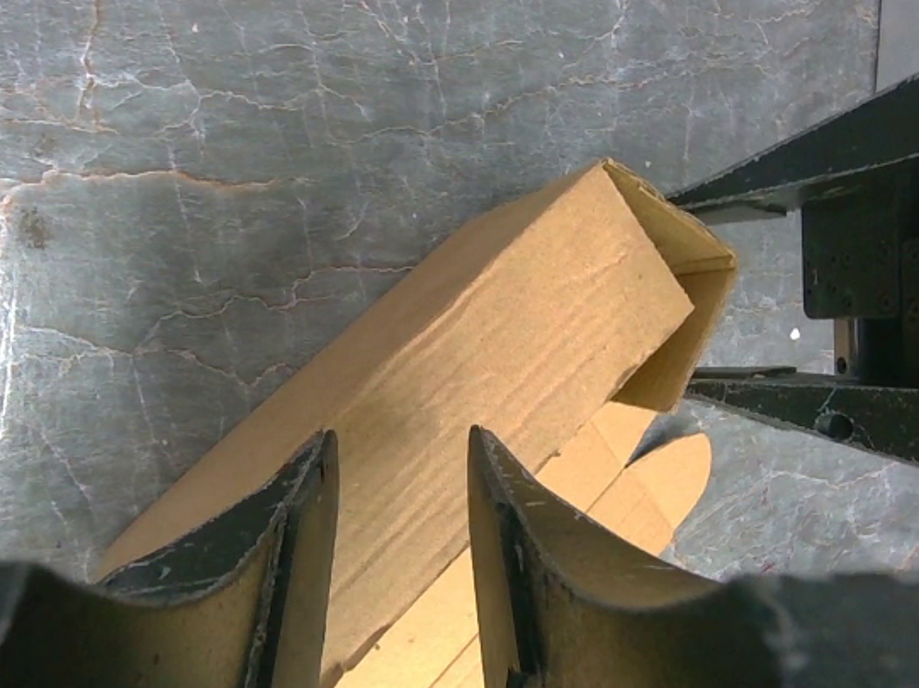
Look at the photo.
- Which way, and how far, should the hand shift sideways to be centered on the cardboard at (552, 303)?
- right by 3.9 cm
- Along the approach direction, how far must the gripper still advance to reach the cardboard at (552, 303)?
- 4.0 cm
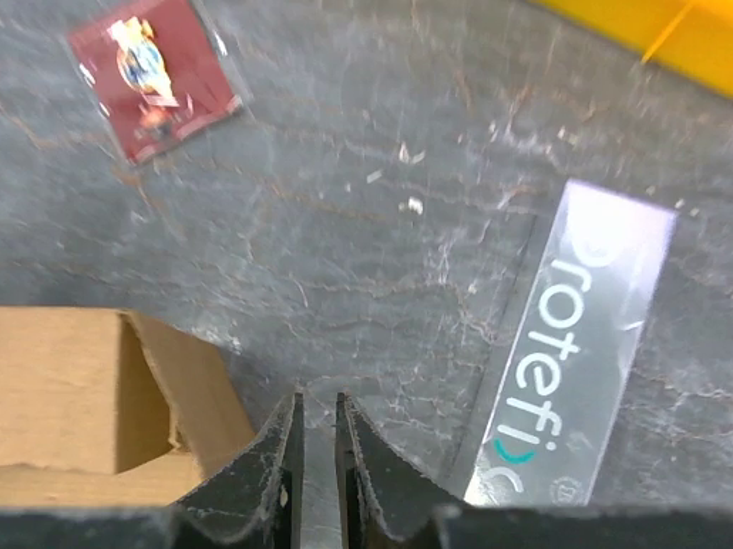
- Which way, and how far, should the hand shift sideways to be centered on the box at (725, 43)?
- right by 16.4 cm
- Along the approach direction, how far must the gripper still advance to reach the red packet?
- 18.9 cm
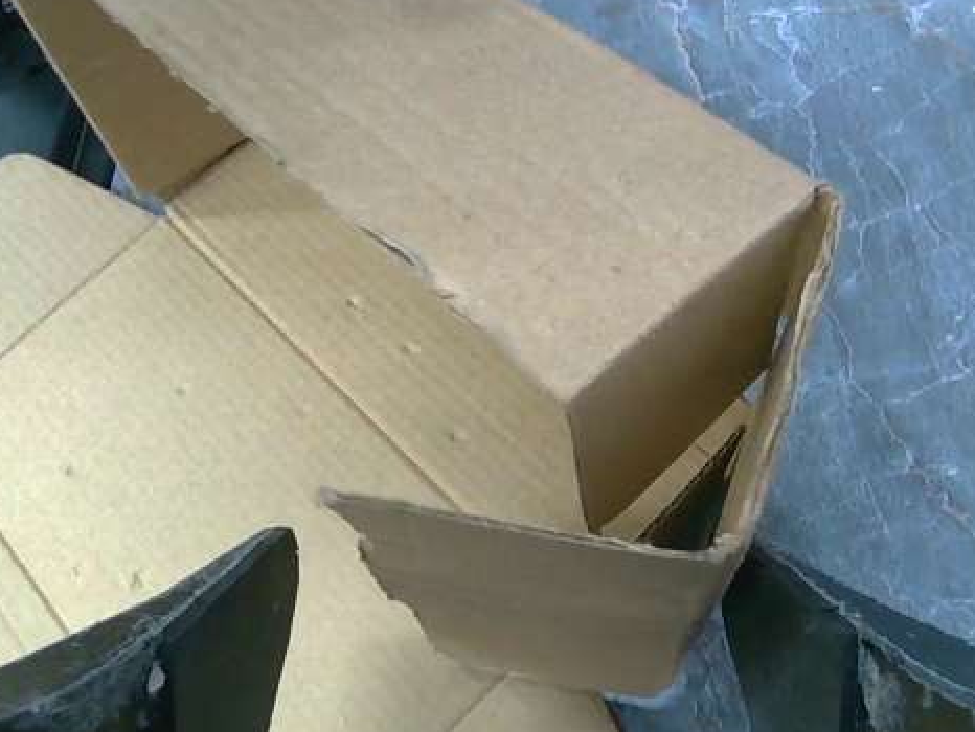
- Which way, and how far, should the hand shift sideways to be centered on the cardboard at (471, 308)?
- left by 0.4 cm
